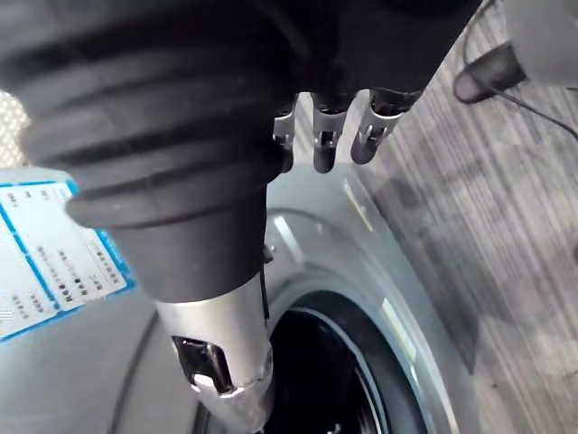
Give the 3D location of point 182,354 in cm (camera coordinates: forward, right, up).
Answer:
(7.3, -2.7, -3.4)

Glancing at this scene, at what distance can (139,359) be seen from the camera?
15.0cm

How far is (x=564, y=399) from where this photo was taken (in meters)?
0.521

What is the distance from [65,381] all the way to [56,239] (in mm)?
96

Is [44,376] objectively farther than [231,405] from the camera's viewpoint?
Yes

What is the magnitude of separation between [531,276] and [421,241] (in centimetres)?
19.6

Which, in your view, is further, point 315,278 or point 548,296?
point 548,296

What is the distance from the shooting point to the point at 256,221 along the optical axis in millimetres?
64

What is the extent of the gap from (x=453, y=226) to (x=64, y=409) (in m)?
0.627

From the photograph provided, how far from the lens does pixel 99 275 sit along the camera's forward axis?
0.537 ft

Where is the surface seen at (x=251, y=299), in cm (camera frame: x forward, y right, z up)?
(7.0, -0.8, -1.8)

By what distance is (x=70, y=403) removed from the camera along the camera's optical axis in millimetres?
118

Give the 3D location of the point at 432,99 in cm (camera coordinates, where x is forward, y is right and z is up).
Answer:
(52.4, 28.8, 24.7)

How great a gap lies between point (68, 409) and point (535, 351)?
0.741 m

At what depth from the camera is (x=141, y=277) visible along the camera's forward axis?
0.062 m

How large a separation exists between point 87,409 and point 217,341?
104 millimetres

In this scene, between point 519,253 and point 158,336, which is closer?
point 158,336

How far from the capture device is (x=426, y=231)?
0.580m

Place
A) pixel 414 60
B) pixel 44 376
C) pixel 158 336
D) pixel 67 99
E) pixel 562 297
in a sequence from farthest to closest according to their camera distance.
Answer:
pixel 562 297 > pixel 158 336 > pixel 44 376 > pixel 414 60 > pixel 67 99

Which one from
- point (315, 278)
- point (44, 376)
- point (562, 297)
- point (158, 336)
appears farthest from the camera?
point (562, 297)

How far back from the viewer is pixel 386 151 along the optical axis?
0.582 meters

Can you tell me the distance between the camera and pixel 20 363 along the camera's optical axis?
0.383ft

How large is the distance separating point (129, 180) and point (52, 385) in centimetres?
12.8
